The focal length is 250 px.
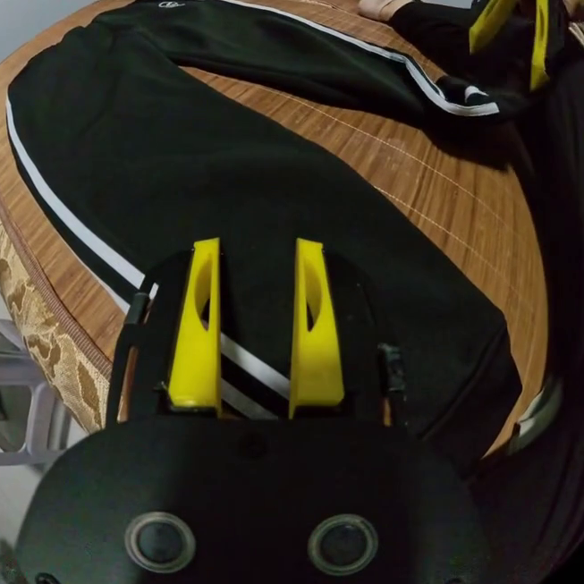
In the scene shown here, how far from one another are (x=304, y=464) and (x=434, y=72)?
2.059 ft

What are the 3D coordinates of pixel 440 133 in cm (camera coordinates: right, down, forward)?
(22.9, -21.7, 29.2)

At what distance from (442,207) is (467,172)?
9.5cm

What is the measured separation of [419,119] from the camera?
28.3 cm

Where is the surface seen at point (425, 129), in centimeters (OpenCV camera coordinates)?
(20.4, -22.2, 29.1)

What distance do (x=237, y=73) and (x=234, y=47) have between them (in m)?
0.07

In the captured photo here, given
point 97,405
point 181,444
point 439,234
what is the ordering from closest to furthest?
point 181,444
point 97,405
point 439,234

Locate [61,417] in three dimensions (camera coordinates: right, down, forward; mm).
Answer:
(-798, 508, 614)

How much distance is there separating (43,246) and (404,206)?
39.6 centimetres

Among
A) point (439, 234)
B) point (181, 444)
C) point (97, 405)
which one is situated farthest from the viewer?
point (439, 234)

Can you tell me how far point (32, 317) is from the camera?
0.17m

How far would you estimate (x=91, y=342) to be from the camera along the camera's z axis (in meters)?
0.17

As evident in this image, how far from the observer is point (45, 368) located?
0.17 m

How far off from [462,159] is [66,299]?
0.51 meters

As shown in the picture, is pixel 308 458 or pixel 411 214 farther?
pixel 411 214

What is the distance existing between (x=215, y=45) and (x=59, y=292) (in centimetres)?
43.8

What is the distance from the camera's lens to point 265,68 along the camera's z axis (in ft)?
0.88

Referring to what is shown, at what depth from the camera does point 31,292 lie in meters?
0.17

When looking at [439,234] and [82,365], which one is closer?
[82,365]

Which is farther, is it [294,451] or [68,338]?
[68,338]

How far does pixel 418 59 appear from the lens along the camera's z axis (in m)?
0.36

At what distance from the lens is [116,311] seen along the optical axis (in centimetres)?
18.2

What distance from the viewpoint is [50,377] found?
0.17 metres
